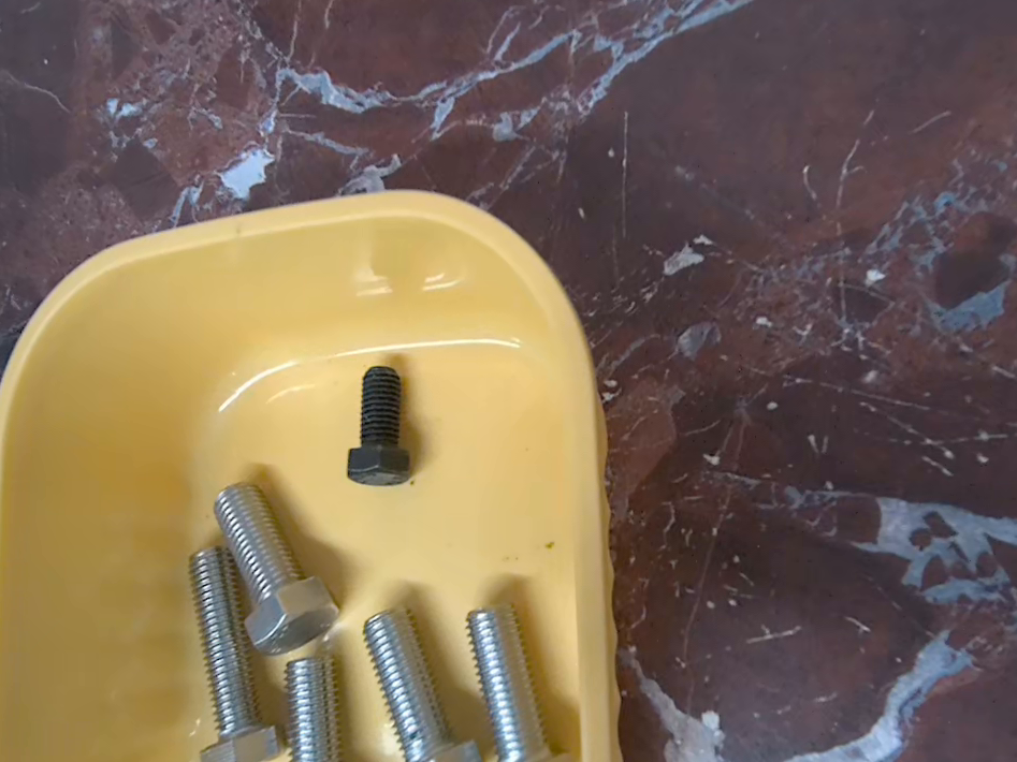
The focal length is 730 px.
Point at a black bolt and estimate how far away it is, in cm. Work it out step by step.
Position in the image: (376, 467)
Edge pixels: (378, 366), (378, 484)
Apparent size = 484 - 366 = 118 px
Real size ≈ 3.4 cm
Depth = focal length * real size / apparent size = 730 * 3.4 / 118 = 21.0 cm
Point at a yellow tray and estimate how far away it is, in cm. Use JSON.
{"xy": [197, 350], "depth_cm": 22.5}
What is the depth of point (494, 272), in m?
0.165
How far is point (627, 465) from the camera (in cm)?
20.9
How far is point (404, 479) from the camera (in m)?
0.220
